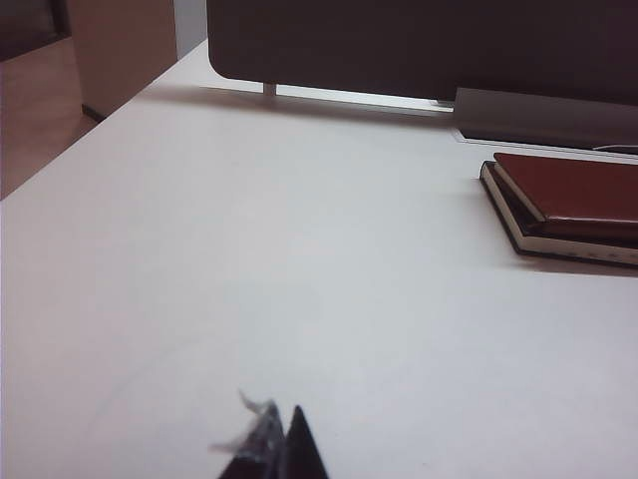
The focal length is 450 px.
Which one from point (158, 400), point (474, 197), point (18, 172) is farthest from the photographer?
point (18, 172)

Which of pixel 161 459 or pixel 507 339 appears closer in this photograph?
pixel 161 459

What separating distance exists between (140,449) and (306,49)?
657 mm

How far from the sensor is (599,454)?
10.03 inches

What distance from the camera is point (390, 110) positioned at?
2.585 feet

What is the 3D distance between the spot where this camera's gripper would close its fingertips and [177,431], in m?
0.17

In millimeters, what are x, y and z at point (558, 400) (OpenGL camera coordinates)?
(145, -100, -285)

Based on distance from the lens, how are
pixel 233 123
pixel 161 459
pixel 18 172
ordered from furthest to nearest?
pixel 18 172, pixel 233 123, pixel 161 459

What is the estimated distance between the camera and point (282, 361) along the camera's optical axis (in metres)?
0.29

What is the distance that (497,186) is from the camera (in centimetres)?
50.3

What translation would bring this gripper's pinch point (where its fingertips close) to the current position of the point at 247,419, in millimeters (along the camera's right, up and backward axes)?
(-35, -61, -157)

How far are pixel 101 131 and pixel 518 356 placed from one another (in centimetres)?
54.3

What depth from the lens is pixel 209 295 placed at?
0.34 metres

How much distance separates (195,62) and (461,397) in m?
0.87

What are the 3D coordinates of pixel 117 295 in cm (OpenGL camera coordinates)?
(-15.1, -3.9, -32.5)

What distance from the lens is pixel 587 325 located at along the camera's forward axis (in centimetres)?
34.9

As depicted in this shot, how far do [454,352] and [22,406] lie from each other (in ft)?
0.85

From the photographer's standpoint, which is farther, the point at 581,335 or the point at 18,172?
the point at 18,172

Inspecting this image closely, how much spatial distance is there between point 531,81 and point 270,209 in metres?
0.55

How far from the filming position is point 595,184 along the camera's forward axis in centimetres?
47.3

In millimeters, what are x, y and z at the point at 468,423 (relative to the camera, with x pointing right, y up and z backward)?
(81, -106, -264)

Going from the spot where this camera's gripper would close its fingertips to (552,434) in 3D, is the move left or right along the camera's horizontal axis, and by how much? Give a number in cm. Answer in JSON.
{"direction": "right", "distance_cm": 14.0}

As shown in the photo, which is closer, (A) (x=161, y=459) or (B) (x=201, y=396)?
(A) (x=161, y=459)

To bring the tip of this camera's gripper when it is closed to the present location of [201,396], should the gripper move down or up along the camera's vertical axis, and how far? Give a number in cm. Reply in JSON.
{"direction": "down", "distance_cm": 5.2}

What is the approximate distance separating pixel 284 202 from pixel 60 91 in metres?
3.13

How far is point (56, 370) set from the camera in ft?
0.87

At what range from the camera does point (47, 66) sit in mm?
3402
